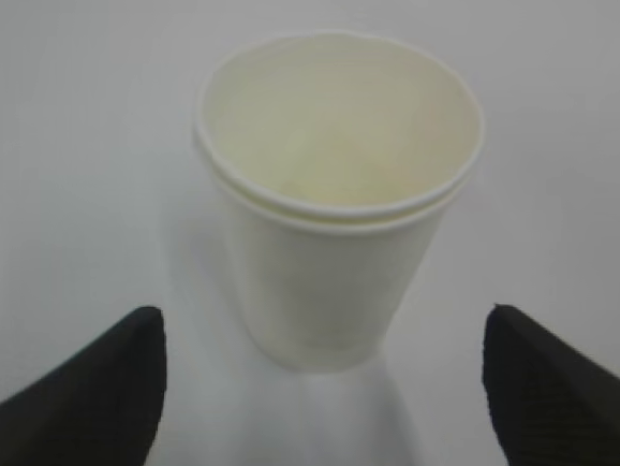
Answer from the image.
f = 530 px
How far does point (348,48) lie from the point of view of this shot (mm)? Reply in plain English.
It's about 151 mm away.
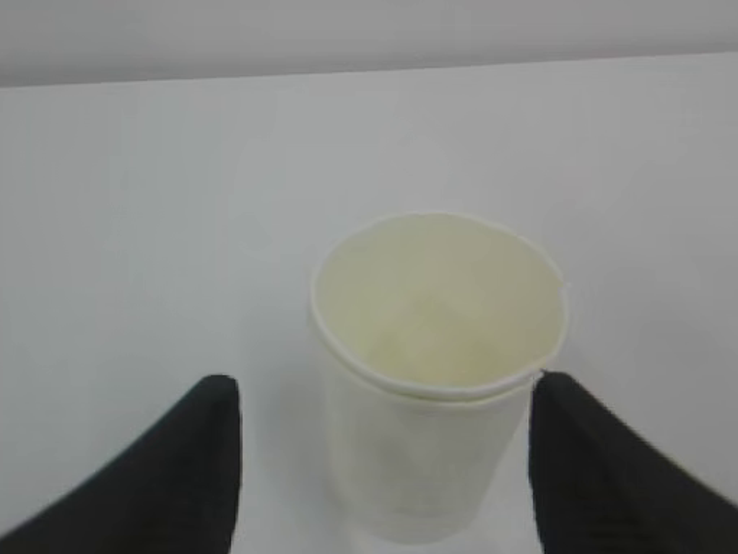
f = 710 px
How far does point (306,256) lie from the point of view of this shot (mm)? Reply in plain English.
It's about 320 mm away.
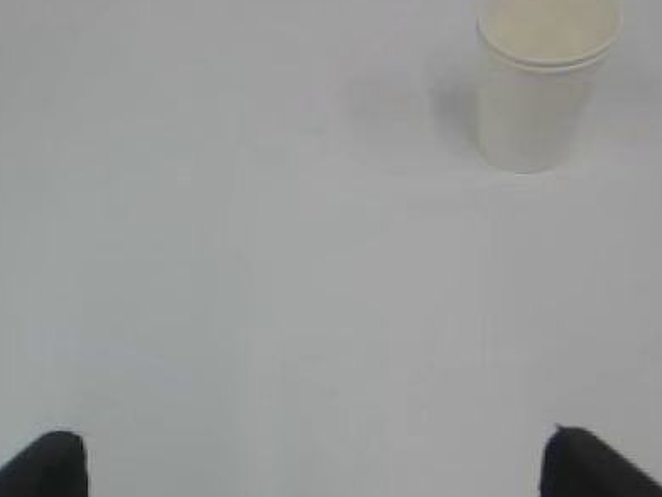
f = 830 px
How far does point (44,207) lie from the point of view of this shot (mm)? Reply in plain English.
It's about 462 mm away.
